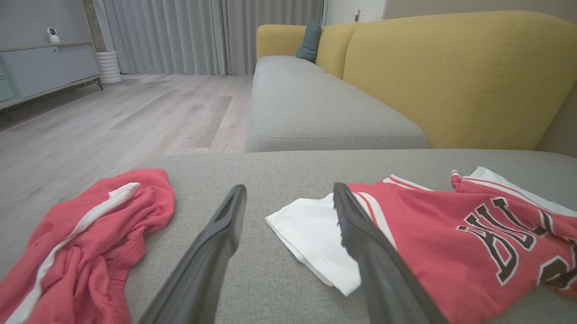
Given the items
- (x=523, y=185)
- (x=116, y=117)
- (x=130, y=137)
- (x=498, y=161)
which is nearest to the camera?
(x=523, y=185)

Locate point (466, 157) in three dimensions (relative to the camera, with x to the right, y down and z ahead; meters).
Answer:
(0.362, -0.029, 0.439)

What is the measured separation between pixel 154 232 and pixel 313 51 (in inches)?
92.77

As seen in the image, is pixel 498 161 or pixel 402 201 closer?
pixel 402 201

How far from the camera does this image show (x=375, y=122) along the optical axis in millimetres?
672

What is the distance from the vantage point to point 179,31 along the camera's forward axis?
10.043ft

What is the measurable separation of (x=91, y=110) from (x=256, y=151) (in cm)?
199.2

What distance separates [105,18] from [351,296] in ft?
14.00

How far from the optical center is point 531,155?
19.27 inches

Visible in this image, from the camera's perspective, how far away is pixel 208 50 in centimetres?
321.7

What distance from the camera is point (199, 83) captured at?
9.215ft

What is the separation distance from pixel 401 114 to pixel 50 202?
4.571ft

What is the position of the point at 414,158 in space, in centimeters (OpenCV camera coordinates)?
(24.7, -2.6, 43.1)

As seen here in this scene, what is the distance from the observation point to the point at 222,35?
10.231 feet

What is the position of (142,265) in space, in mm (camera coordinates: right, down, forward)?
(-147, 95, 217)

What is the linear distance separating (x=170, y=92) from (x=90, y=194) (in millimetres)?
2517

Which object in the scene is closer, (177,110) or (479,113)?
(479,113)

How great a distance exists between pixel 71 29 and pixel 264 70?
2.48m

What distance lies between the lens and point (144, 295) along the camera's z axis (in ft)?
0.63

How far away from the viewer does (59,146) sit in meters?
1.22

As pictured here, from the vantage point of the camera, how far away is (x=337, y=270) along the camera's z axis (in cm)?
19.7

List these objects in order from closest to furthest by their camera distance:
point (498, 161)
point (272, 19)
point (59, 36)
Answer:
point (498, 161)
point (59, 36)
point (272, 19)

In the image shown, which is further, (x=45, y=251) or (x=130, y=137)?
(x=130, y=137)
